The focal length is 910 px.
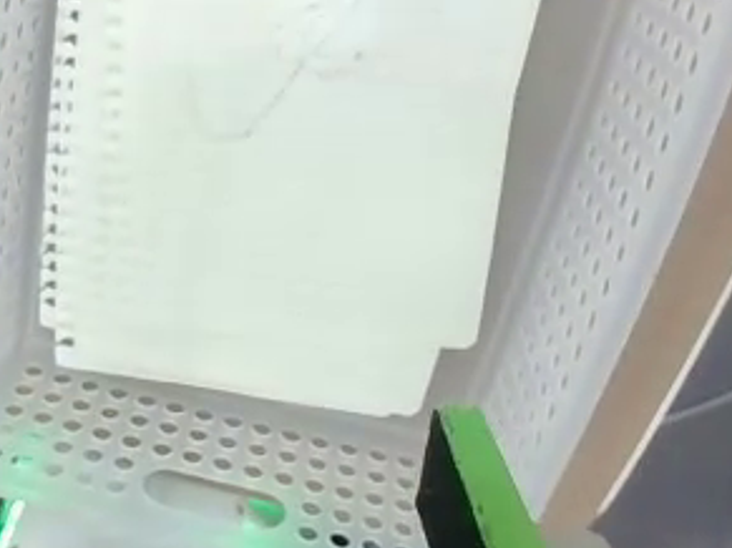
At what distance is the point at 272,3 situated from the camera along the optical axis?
0.956ft

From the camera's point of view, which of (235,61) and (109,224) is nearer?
(235,61)

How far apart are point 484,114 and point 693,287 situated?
0.369 ft

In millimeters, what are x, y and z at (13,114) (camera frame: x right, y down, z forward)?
(-118, -53, 287)

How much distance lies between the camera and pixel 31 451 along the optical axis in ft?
1.054

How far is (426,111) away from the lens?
12.18 inches

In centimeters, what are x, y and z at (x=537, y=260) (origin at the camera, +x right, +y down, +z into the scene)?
(6.4, -0.5, 33.5)

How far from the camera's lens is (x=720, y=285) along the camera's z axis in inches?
13.53

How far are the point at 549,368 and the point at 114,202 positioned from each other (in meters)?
0.167

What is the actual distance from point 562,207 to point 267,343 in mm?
124

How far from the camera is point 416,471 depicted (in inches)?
14.41

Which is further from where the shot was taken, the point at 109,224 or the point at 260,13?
the point at 109,224

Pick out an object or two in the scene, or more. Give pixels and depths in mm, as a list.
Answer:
- paper [308,76]: 303 mm

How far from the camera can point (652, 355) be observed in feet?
1.182

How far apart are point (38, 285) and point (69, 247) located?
3.0 centimetres

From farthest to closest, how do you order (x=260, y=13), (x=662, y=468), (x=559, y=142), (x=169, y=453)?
(x=662, y=468)
(x=169, y=453)
(x=559, y=142)
(x=260, y=13)

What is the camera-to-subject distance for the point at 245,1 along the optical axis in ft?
0.954

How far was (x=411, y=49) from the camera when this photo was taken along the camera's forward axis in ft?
0.978
